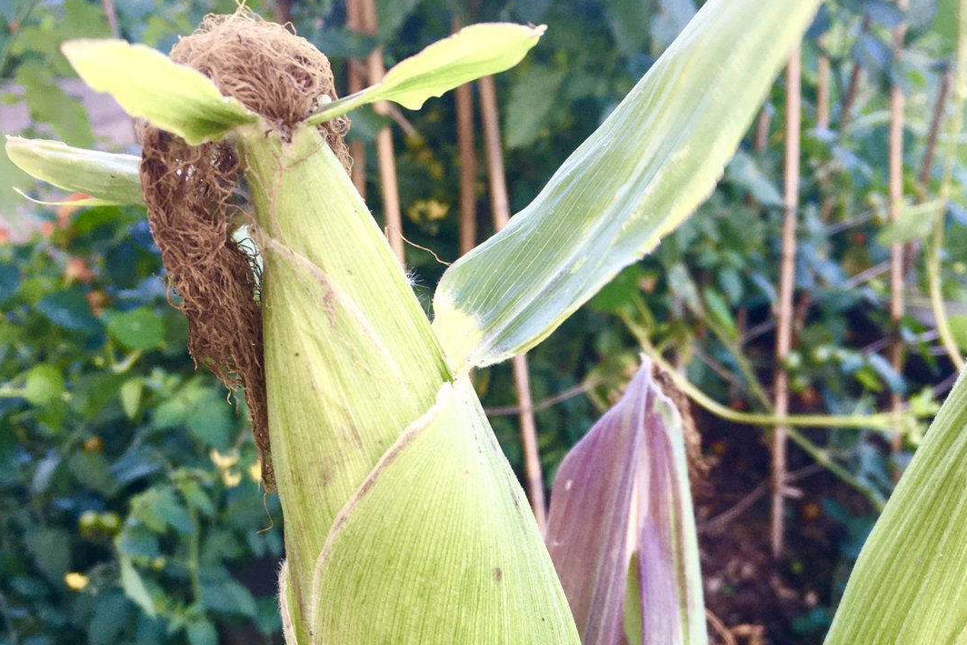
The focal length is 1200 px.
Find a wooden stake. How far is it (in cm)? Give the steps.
Location: (786, 304)
Opposite edges: (772, 557), (794, 51)
Apparent span = √((794 - 772)² + (557 - 51)²) = 506 px
Actual span ≈ 42.9 cm
Depth = focal length · actual span / apparent span = 1200 · 42.9 / 506 = 101.7 cm
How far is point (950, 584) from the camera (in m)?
0.423
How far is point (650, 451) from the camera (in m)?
0.558
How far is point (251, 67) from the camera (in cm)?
37.0
